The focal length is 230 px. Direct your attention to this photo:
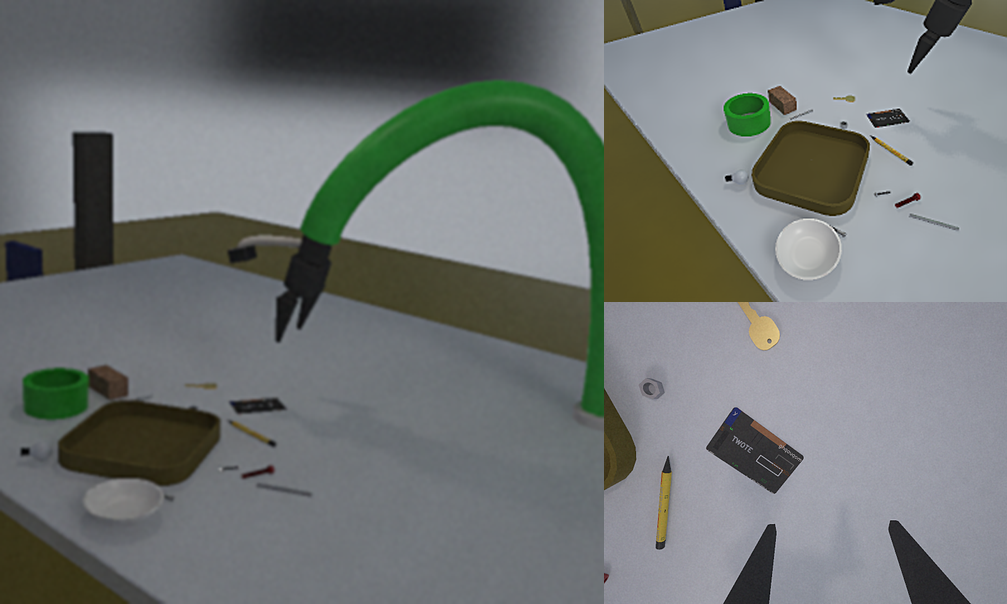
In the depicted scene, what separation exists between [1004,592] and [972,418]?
25.7cm

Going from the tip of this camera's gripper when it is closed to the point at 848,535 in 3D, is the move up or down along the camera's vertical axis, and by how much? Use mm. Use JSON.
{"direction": "down", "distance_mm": 54}

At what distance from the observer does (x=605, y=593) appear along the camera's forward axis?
271 millimetres

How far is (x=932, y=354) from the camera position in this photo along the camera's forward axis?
215 mm

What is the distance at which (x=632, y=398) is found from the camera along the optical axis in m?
0.210

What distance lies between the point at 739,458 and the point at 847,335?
6.20 inches

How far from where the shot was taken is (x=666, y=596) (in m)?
0.277

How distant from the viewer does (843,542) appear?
27.0 cm

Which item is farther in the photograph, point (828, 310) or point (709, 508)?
point (709, 508)

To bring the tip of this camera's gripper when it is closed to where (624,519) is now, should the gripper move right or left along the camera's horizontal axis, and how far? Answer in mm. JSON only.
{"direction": "left", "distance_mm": 212}

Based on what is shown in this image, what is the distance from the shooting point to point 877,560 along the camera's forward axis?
0.919ft

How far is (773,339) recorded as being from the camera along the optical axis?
20.0cm

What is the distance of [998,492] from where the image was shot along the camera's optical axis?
10.33 inches

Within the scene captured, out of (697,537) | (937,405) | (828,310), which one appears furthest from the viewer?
(697,537)

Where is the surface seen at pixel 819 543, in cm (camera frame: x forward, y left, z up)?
(26.8, -1.8, -10.8)

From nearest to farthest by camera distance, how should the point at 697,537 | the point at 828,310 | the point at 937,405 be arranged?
the point at 828,310 < the point at 937,405 < the point at 697,537

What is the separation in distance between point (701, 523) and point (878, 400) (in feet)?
0.758

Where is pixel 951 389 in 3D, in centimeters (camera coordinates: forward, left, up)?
(22.5, -14.6, 6.3)

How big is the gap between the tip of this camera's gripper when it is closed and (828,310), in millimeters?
182

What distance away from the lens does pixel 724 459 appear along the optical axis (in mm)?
231

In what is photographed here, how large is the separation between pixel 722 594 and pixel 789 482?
6.74 inches

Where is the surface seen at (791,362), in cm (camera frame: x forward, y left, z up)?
(21.0, 1.3, 8.4)

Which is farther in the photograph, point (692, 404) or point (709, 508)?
point (709, 508)

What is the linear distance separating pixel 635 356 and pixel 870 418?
0.224 metres

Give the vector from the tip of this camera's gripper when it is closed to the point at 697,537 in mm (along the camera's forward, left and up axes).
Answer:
(123, 139, -54)

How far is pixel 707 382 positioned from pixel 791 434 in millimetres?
93
